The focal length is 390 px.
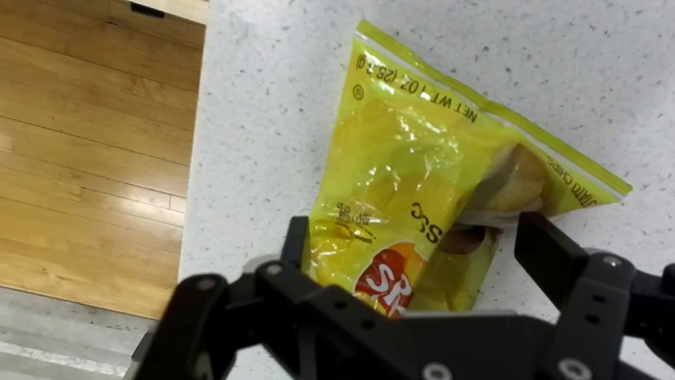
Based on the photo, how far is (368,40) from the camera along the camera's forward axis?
0.512ft

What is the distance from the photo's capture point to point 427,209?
0.495 feet

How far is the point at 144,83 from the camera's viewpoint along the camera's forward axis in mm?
1095

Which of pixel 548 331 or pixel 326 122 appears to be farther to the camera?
pixel 326 122

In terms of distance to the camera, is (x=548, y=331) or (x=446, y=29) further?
(x=446, y=29)

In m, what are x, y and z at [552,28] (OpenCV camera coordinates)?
(0.086, -0.066, 0.158)

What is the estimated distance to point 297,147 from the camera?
190 mm

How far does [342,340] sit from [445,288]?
113 mm

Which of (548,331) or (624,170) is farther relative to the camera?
(624,170)

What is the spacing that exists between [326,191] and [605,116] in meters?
0.13

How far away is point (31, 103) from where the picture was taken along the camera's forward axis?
1.13 m

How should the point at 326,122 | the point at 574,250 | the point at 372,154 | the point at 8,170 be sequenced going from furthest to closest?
1. the point at 8,170
2. the point at 326,122
3. the point at 372,154
4. the point at 574,250

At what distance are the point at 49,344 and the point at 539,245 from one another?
1.98 metres

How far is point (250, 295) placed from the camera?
11.3 centimetres

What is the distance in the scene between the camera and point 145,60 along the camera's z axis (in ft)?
3.50

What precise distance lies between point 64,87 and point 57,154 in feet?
0.74

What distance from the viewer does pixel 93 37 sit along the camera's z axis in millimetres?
1044

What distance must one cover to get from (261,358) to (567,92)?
243 millimetres

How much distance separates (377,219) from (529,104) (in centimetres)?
8.6

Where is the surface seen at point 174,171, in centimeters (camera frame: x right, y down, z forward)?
(-51.8, -5.9, 121.0)

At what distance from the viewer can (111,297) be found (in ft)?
4.82

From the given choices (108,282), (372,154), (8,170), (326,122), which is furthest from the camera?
(108,282)

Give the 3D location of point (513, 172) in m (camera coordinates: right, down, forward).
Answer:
(0.067, -0.007, 0.150)
